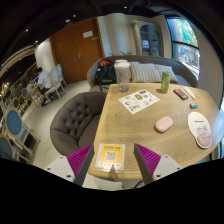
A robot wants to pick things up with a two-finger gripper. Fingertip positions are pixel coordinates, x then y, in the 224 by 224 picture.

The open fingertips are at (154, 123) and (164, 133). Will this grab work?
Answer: Yes

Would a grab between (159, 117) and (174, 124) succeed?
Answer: Yes

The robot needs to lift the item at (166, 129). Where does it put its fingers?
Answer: [[158, 119], [169, 130]]

